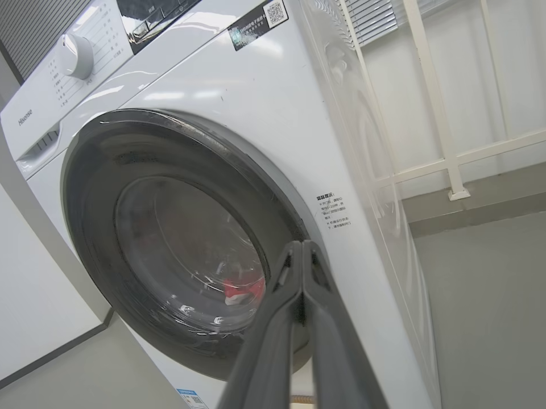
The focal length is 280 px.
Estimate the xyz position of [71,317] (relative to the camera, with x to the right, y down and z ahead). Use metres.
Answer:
(-1.176, 0.660, 1.633)

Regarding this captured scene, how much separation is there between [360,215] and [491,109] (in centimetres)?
117.0

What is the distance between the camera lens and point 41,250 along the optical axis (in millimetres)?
1570

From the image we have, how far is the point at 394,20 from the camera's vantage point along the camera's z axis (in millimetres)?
1155

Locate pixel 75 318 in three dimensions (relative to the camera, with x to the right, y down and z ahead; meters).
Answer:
(-1.161, 0.673, 1.639)

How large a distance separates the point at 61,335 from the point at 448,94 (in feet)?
7.81

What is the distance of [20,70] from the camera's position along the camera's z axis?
1.65 m

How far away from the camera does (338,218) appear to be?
13.49 inches

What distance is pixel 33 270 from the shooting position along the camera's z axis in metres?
1.56

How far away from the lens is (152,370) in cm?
107.5

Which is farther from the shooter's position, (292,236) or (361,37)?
(361,37)

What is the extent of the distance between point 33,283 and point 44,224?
1.103 feet

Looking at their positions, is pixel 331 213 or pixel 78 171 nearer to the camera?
pixel 331 213

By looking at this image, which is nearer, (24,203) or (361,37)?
(361,37)

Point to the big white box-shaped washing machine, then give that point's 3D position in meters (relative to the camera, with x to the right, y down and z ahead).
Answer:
(271, 113), at (-0.001, -0.103, 0.329)

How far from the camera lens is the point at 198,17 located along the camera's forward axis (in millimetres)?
321

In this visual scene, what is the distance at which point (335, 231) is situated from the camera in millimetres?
350

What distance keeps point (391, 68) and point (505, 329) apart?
3.518 ft
